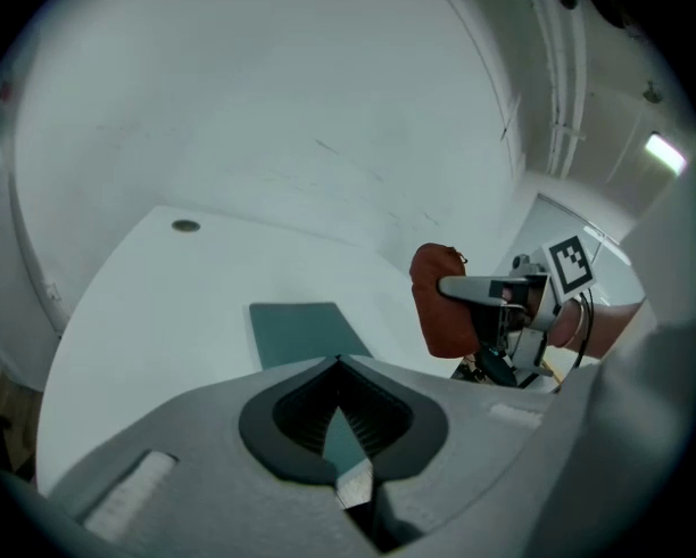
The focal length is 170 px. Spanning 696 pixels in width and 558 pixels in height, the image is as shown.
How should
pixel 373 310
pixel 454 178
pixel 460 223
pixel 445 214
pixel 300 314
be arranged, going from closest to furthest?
1. pixel 300 314
2. pixel 373 310
3. pixel 454 178
4. pixel 445 214
5. pixel 460 223

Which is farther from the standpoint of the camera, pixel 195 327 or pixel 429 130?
pixel 429 130

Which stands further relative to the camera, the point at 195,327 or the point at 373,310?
the point at 373,310

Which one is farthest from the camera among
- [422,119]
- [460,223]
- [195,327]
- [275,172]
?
[460,223]

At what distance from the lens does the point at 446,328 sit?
0.636 ft

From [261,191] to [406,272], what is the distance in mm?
1043

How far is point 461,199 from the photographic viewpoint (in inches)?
42.11

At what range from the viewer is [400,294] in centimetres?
56.4

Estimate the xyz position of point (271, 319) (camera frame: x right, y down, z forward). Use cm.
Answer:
(-10.5, 5.6, 22.1)

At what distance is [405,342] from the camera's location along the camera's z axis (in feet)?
1.133

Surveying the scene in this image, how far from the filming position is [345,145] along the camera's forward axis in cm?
50.7

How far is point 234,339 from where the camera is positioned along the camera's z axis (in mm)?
183

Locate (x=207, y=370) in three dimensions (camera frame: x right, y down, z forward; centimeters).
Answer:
(-14.5, 9.8, 13.7)

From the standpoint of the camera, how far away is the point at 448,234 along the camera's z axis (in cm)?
123.9

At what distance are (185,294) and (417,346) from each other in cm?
43.4

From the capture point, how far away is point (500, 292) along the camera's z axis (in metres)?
0.155

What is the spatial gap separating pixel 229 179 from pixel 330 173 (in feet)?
1.098

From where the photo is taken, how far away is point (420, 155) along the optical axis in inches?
26.70

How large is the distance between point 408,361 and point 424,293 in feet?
0.536

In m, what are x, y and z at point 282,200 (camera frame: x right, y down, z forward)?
(-0.219, -0.261, 0.520)

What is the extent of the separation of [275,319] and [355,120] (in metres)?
0.665

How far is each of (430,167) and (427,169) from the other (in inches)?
1.13

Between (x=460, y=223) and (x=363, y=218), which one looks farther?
(x=460, y=223)
